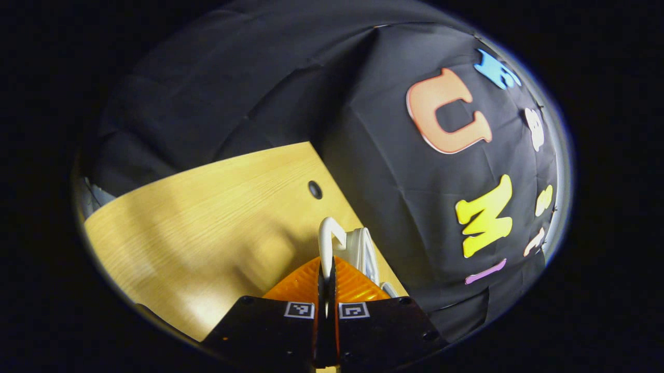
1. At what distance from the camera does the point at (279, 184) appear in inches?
11.5 inches
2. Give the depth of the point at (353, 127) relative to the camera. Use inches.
16.9 inches
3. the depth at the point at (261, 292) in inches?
5.8 inches
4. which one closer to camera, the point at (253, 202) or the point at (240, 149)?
The point at (253, 202)
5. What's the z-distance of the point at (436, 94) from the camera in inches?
13.1 inches
